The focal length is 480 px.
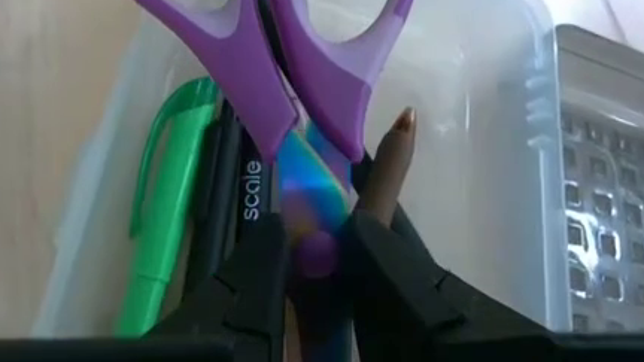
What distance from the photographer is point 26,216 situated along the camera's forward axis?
130 mm

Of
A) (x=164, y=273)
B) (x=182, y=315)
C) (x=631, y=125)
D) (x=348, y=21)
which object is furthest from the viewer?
(x=631, y=125)

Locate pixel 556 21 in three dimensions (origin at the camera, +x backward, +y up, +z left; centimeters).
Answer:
(-24.1, 7.8, -11.3)

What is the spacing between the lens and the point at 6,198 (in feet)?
0.425

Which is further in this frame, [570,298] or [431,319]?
[570,298]

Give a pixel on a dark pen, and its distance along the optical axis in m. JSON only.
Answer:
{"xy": [225, 188], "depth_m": 0.137}

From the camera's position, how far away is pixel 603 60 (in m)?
0.221

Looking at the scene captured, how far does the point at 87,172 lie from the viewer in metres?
0.139

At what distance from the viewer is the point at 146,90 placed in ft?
0.499

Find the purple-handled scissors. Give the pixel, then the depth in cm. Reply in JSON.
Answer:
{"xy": [282, 26], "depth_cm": 10.7}

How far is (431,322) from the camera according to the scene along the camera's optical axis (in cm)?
6.4

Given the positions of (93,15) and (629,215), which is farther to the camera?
(629,215)

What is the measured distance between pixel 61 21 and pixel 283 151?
0.098 m

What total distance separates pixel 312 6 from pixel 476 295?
0.467ft

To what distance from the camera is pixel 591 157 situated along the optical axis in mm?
220

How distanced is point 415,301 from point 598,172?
0.184m

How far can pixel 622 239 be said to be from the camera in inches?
8.40

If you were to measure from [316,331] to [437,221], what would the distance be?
9.7 cm

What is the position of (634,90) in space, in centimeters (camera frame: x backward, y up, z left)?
(-23.1, 4.2, -14.2)

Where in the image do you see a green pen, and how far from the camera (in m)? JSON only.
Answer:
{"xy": [155, 219], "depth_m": 0.131}
